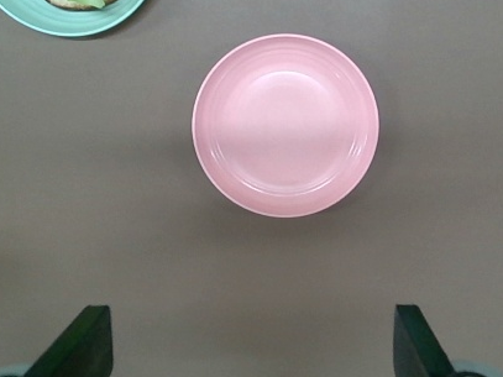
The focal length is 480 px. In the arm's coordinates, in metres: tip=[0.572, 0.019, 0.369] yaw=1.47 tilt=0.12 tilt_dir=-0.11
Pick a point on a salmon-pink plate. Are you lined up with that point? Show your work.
Salmon-pink plate: pixel (286, 124)
Going straight down, the gripper lands at: (275, 121)
Error right in the image: about 0.011 m
Error up in the image: about -0.002 m
Image right, in the arm's axes = (cos(yaw), sin(yaw)) = (cos(1.47), sin(1.47)) = (0.101, 0.995)
Image up, in the arm's axes = (-sin(yaw), cos(yaw)) = (-0.995, 0.101)
Move = error right * image right + error up * image up = 0.011 * (0.101, 0.995) + (-0.002) * (-0.995, 0.101) = (0.003, 0.011) m
Target = tip + move = (0.572, 0.019) + (0.003, 0.011) = (0.575, 0.030) m
Length of the move = sqrt(0.003^2 + 0.011^2) = 0.011 m
Lined up (within 0.02 m)? 0.011 < 0.02, so yes
